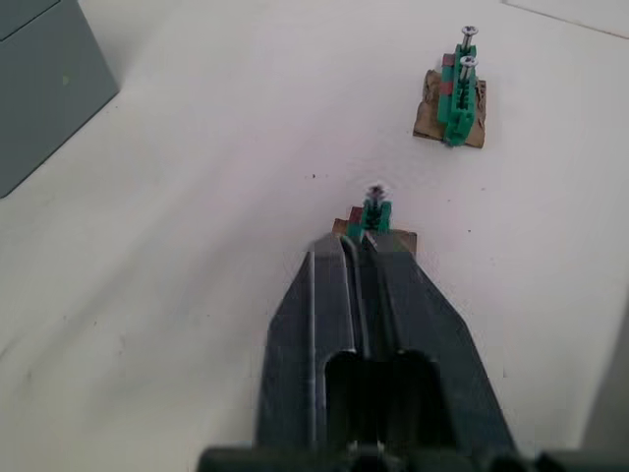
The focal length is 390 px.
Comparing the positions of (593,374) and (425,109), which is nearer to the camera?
(593,374)

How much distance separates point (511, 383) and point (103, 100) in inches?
6.76

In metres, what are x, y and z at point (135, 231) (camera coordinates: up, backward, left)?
(0.001, -0.120, 0.057)

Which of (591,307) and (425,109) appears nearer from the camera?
(591,307)

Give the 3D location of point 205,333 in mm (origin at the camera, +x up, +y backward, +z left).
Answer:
(-26, -102, 29)

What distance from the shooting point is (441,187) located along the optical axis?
0.133 metres

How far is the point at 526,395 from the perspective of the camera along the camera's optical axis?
92mm

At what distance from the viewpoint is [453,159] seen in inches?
5.52

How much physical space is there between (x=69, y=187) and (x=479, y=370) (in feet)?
0.445

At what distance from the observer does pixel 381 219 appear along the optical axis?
0.112 metres

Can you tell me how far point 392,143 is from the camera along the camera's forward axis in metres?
0.143

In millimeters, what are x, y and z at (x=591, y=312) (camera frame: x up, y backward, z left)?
(-21, -104, -76)

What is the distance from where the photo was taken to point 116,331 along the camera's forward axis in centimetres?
10.3

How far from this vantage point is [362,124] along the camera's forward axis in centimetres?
14.7

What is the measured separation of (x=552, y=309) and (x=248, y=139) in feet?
0.368

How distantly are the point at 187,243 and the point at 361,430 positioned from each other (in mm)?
77

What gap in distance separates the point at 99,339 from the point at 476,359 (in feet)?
0.305

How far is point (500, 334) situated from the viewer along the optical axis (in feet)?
0.331

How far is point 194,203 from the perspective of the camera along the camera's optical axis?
12.6 cm

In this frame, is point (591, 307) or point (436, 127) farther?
point (436, 127)

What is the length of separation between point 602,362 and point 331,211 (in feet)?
0.274
